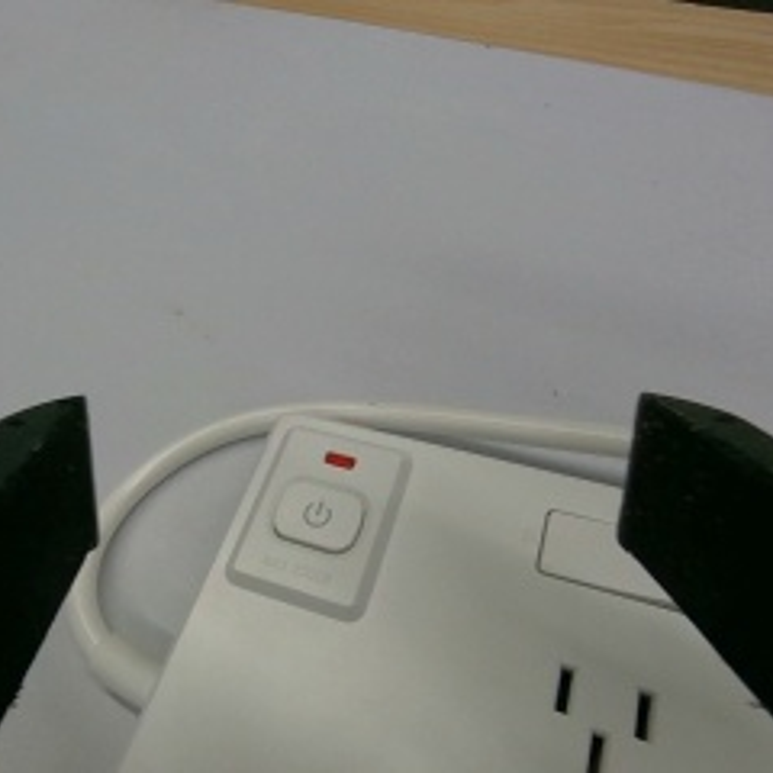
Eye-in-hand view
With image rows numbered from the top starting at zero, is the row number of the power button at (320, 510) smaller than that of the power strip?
yes
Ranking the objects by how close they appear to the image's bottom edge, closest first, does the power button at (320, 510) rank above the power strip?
no
